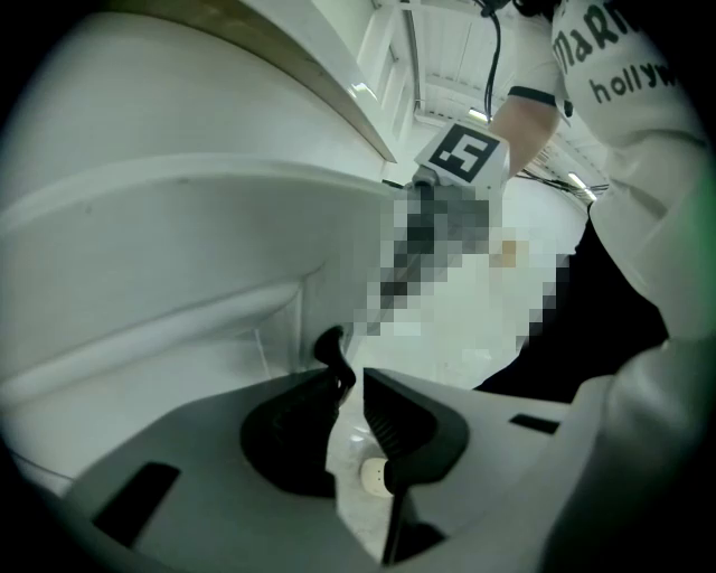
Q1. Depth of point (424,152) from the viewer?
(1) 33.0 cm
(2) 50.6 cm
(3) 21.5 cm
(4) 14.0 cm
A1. 4

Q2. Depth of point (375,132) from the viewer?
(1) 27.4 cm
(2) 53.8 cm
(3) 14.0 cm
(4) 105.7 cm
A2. 1

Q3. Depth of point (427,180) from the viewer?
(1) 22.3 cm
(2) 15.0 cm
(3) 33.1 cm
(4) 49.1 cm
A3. 2

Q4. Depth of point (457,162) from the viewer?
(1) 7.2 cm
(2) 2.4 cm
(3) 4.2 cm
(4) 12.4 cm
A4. 4

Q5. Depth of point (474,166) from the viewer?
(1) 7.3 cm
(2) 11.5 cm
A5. 2

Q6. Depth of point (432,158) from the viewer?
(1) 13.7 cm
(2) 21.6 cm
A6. 1

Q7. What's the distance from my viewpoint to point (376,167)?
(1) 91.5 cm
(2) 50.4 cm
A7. 2

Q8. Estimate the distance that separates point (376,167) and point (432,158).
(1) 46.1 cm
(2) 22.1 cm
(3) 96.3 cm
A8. 1

